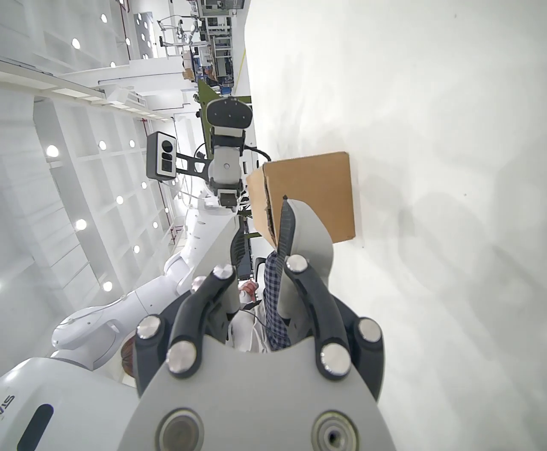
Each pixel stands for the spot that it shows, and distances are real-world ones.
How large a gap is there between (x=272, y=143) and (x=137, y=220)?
6.17 m

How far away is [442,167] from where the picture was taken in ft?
0.33

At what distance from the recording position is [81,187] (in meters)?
3.79

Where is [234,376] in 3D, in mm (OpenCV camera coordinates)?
(-10, 41, 49)

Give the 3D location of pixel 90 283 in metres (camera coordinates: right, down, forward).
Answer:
(-3.728, 1.389, 3.879)

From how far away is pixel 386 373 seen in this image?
0.17 m

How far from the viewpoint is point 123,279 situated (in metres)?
4.64

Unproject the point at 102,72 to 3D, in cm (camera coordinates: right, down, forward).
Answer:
(-328.2, -275.1, 356.6)

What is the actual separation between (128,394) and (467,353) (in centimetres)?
48.4

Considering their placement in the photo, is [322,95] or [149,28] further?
[149,28]

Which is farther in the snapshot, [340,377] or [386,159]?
[386,159]

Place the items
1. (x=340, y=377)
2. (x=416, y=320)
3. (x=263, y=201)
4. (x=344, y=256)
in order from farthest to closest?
1. (x=344, y=256)
2. (x=263, y=201)
3. (x=416, y=320)
4. (x=340, y=377)

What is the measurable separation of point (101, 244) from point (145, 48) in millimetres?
4816

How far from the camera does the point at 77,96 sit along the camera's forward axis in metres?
3.52

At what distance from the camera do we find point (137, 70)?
12.135 feet

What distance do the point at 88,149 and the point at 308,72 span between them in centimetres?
563.5

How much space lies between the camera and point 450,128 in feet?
0.30

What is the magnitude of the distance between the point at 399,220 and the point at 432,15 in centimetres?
11.1

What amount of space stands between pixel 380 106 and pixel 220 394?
17.0 cm

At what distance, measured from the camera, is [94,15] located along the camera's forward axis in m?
3.82

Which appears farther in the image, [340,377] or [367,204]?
[367,204]

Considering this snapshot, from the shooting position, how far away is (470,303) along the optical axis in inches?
3.67

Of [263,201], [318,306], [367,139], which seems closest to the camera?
[318,306]
